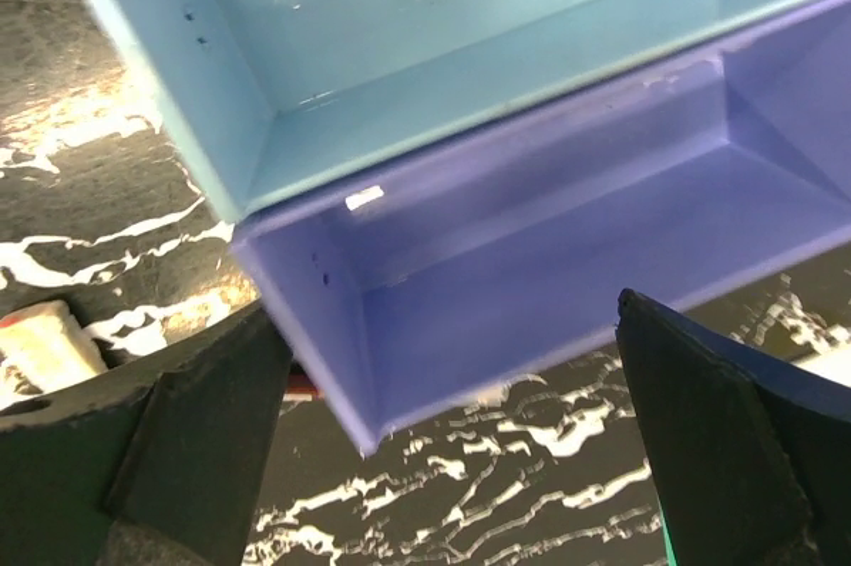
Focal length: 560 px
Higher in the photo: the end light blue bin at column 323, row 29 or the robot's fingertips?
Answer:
the end light blue bin at column 323, row 29
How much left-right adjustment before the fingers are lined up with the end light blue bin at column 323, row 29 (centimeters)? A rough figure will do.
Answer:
4 to the left
